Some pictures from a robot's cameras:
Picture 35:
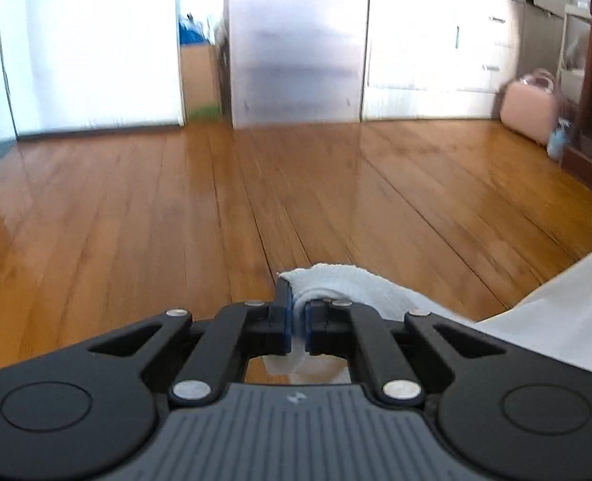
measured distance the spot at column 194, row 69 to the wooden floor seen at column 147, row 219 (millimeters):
607
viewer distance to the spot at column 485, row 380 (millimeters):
64
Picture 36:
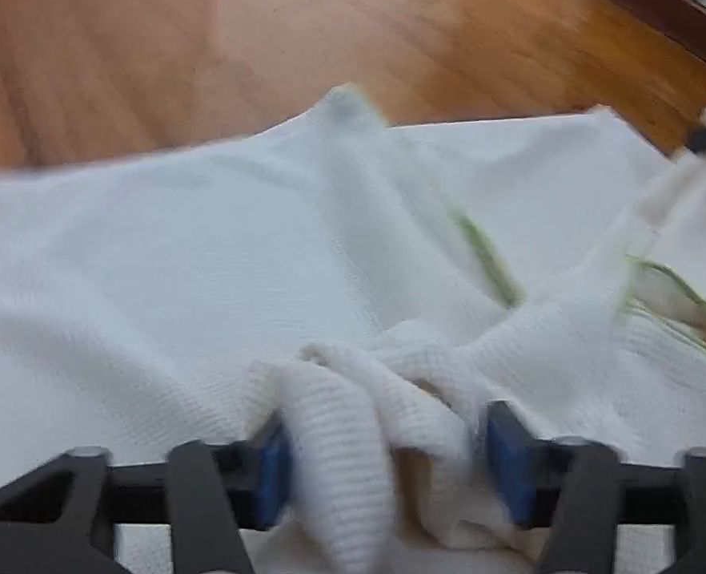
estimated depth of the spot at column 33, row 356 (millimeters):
172
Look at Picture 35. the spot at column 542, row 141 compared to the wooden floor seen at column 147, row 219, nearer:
wooden floor seen at column 147, row 219
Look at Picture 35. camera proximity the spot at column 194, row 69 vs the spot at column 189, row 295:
spot at column 189, row 295
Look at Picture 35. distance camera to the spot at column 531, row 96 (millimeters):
1066
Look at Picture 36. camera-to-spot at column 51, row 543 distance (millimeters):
66
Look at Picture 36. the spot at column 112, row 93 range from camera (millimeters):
299
